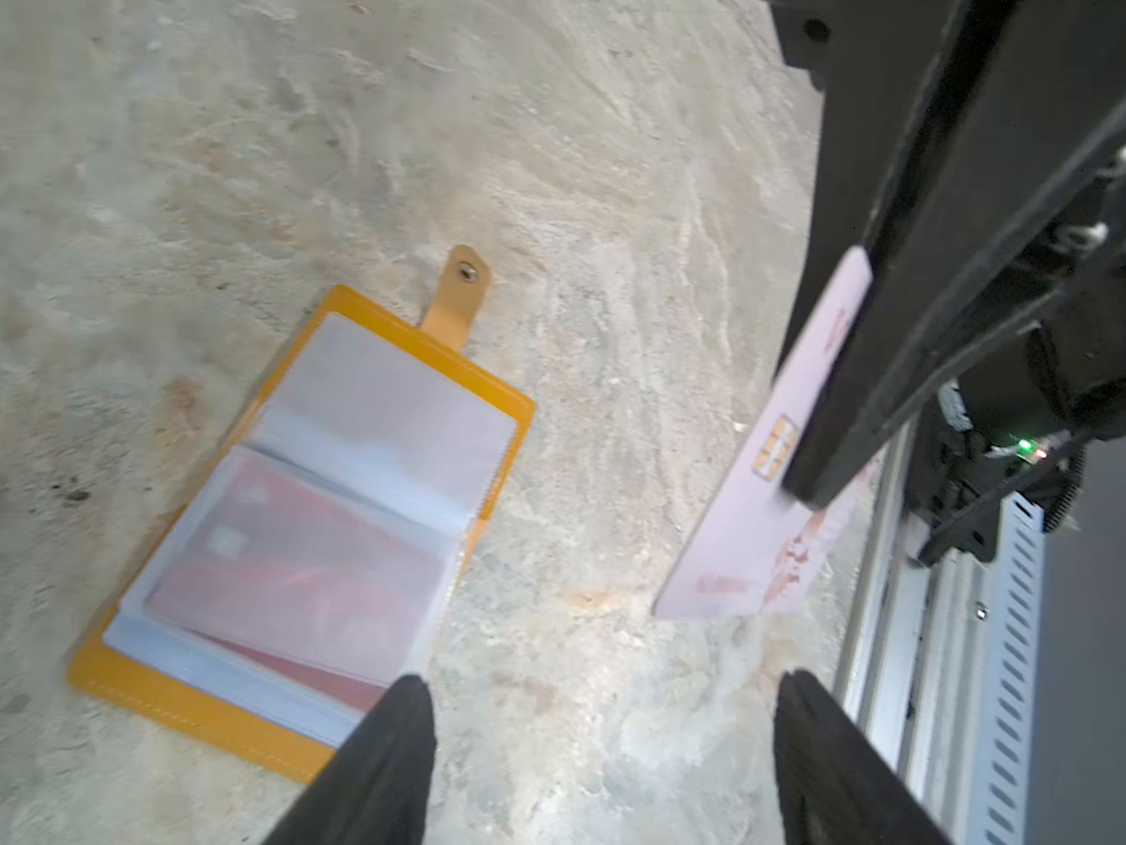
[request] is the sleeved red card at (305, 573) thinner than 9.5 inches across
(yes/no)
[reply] Yes.
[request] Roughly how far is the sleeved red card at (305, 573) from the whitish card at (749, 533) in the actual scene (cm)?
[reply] 19.7 centimeters.
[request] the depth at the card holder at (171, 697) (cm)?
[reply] 21.1 centimeters.
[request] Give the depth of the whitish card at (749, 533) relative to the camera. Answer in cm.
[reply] 9.9 centimeters.
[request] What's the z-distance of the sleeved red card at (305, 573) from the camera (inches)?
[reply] 9.3 inches.
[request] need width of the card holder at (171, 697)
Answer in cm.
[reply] 10.2 centimeters.
